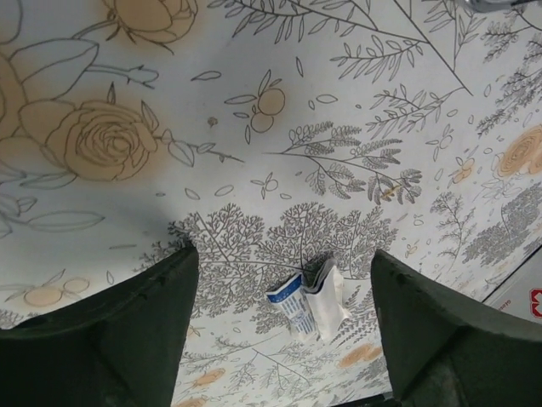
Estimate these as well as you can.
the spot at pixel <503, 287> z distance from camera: 44 centimetres
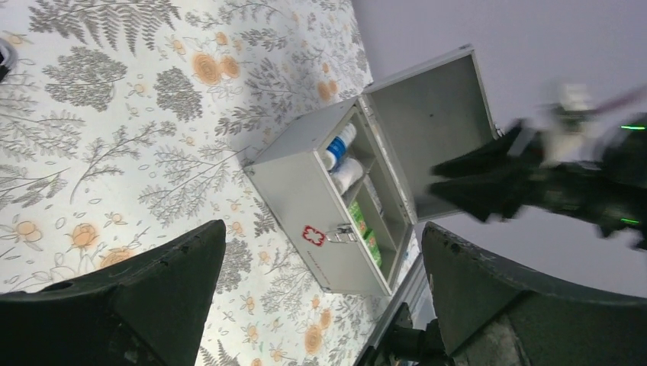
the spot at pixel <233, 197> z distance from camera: 42 centimetres
